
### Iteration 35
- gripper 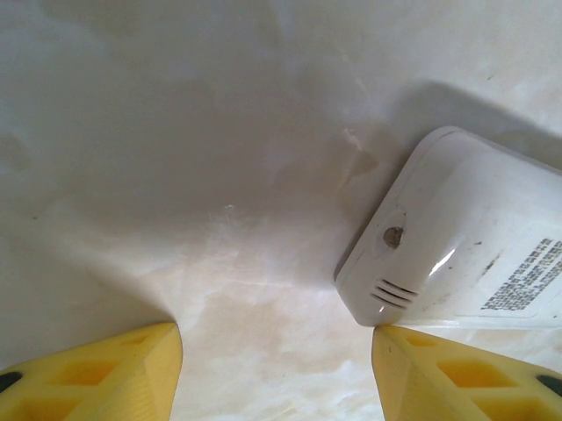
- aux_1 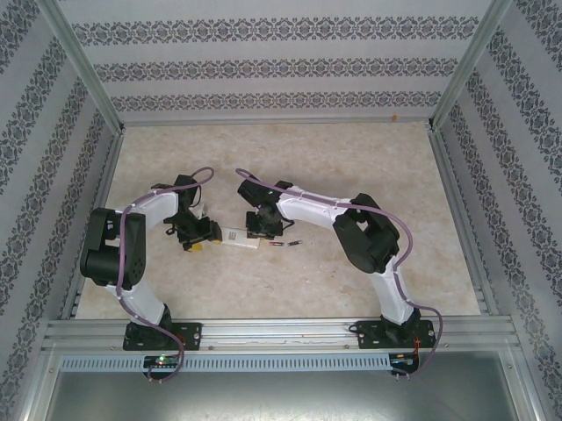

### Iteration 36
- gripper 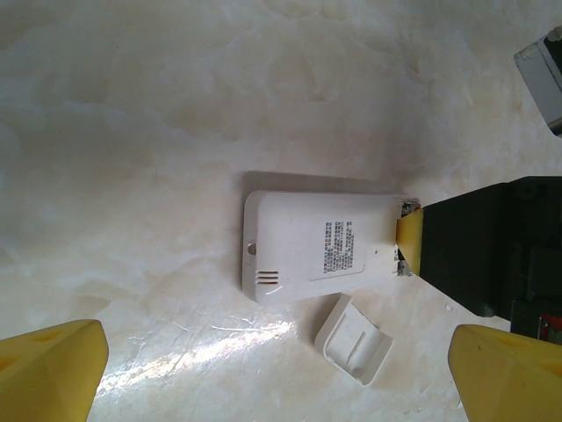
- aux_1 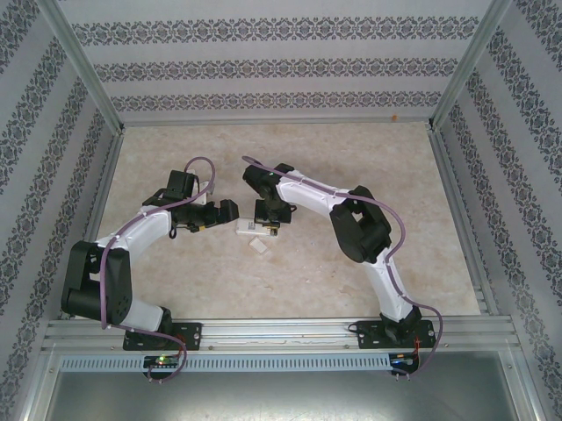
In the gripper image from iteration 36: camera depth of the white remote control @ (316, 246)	170 millimeters.

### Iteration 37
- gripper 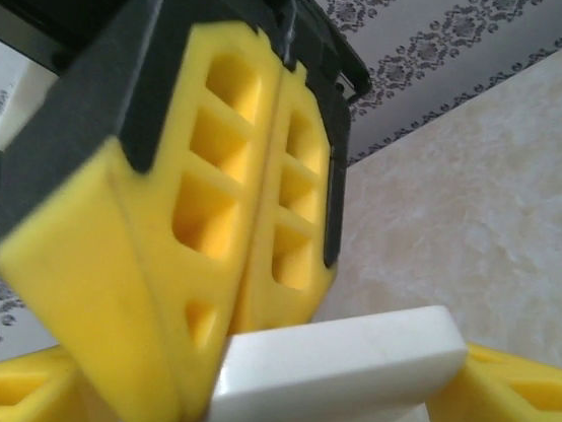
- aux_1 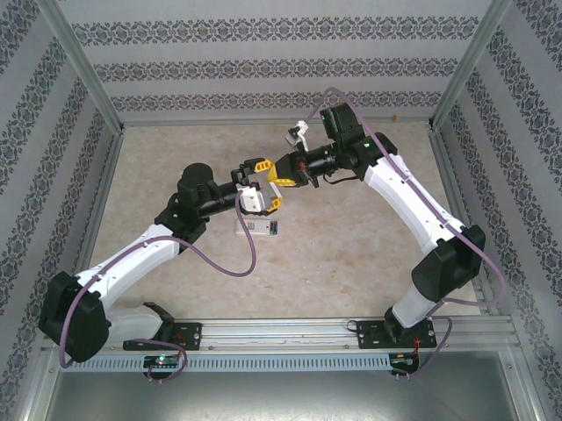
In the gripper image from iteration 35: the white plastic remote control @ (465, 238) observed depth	75 millimeters.
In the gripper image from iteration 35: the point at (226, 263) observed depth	84 millimeters.
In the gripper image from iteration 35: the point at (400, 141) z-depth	79 millimeters.
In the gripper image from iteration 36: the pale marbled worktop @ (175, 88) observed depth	145 millimeters.
